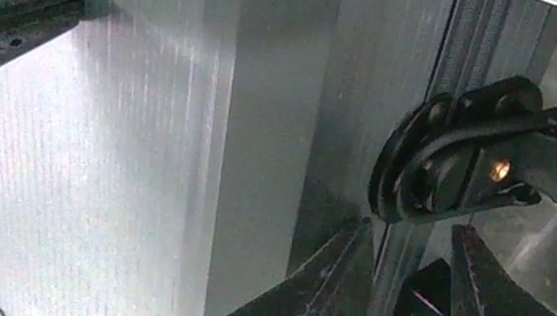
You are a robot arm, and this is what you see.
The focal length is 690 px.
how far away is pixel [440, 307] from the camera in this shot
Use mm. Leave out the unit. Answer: 174
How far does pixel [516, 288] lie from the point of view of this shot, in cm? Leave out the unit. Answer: 9.8
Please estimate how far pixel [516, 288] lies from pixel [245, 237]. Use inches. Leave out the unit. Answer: 2.2
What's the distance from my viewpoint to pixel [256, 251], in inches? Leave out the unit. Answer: 5.4
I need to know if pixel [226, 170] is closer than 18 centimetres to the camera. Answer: Yes.
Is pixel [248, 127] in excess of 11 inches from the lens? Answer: No.
